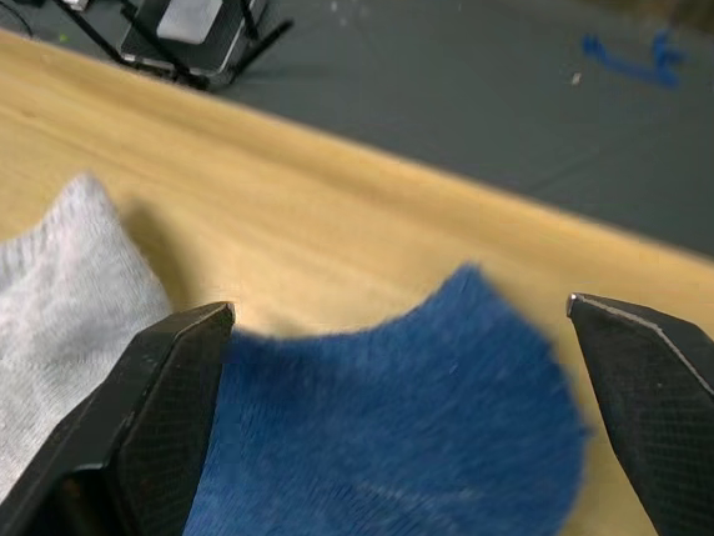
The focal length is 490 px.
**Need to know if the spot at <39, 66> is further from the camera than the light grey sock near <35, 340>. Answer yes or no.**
Yes

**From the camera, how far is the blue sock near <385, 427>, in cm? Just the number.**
12.0

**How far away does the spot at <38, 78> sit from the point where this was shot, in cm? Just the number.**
20.3

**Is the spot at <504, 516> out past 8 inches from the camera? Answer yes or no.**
No

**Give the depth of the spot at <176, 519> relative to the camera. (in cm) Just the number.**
7.2

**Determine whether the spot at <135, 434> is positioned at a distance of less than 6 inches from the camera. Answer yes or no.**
Yes

